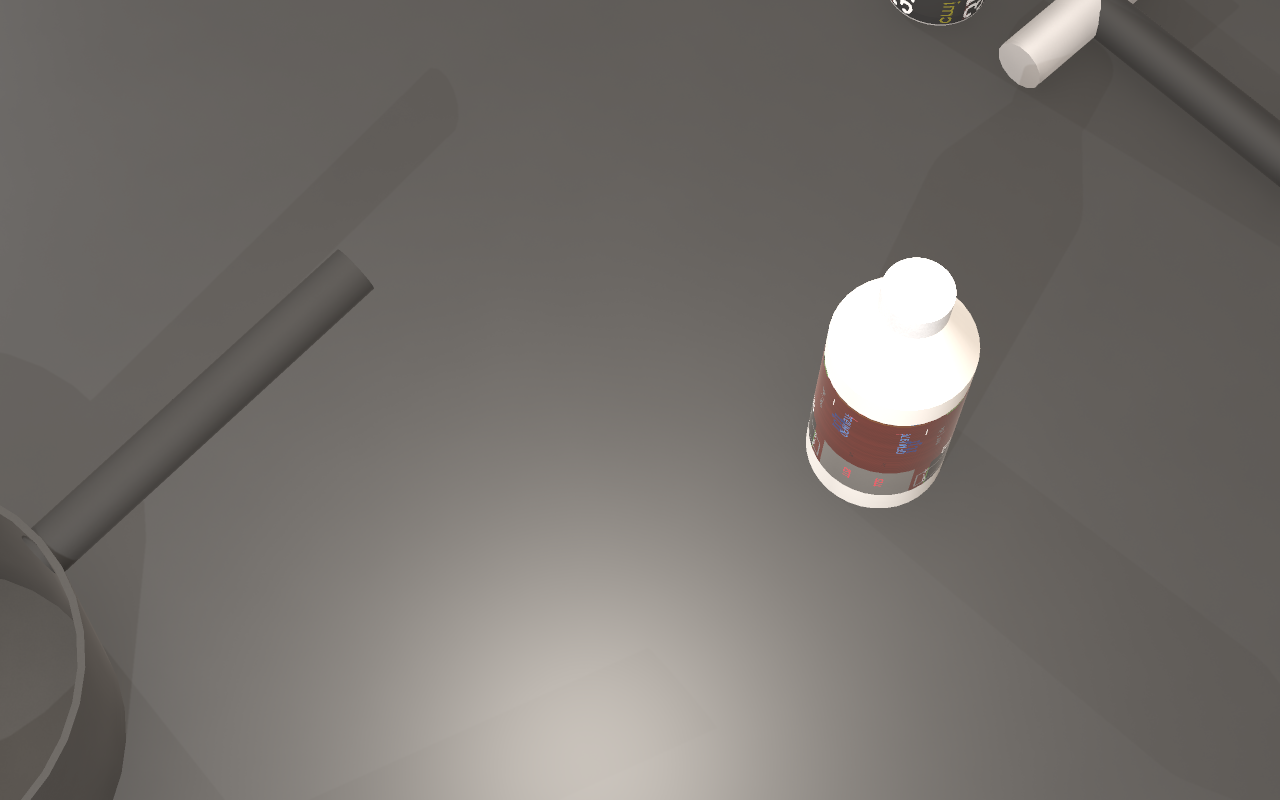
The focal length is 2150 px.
viewer distance to the bottle at [891, 385]: 34.5 inches
the spot at pixel [274, 291] distance from viewpoint: 39.9 inches
the spot at pixel [180, 395] z distance from camera: 34.3 inches
the spot at pixel [830, 400] range from camera: 35.9 inches
the spot at pixel [858, 444] distance from lens: 36.2 inches
depth at the spot at pixel [878, 785]: 36.0 inches
